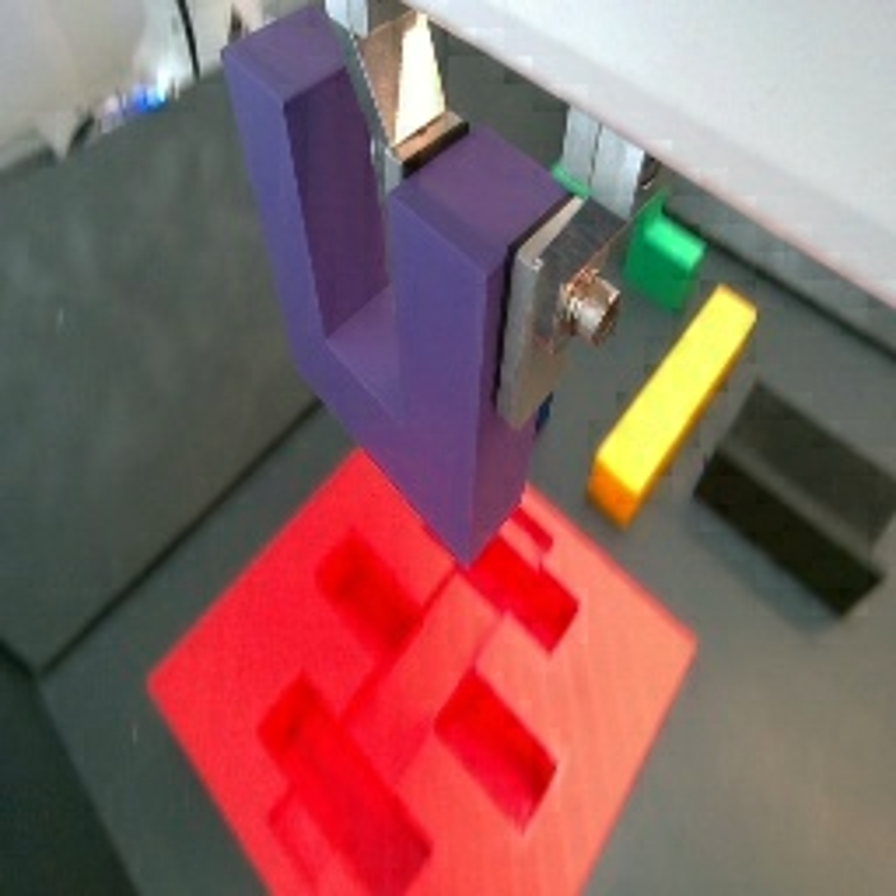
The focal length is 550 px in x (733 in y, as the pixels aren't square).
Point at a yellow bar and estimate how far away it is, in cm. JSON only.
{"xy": [628, 467], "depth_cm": 40.3}
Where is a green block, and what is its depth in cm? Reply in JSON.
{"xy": [663, 260], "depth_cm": 51.3}
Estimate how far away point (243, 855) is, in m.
0.32
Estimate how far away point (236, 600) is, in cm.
33.7
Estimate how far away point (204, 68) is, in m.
0.53
